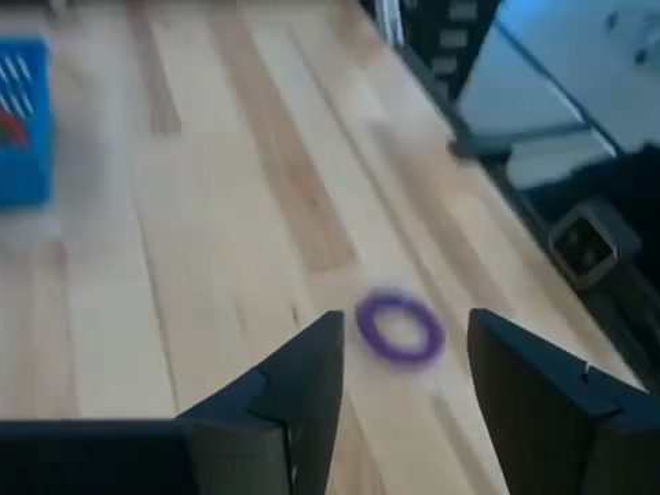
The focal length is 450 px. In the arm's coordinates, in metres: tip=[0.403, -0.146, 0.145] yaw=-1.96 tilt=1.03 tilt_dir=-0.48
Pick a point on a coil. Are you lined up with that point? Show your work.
Coil: at (399, 330)
Where the gripper would land if lowered vertically: (347, 475)
Offset right in the image ≈ 0.030 m
Offset up in the image ≈ 0.086 m
Image right, in the arm's axes = (cos(yaw), sin(yaw)) = (cos(-1.96), sin(-1.96)) = (-0.379, -0.925)
Image up, in the arm's axes = (-sin(yaw), cos(yaw)) = (0.925, -0.379)
Move = offset right × image right + offset up × image up = 0.030 × (-0.379, -0.925) + 0.086 × (0.925, -0.379) = (0.068, -0.060) m
Goal = tip + move = (0.403, -0.146) + (0.068, -0.060) = (0.471, -0.206) m
Distance to move = √(0.068² + (-0.060)²) = 0.091 m
Lined up (within 0.02 m)? 0.091 ≥ 0.02, so no
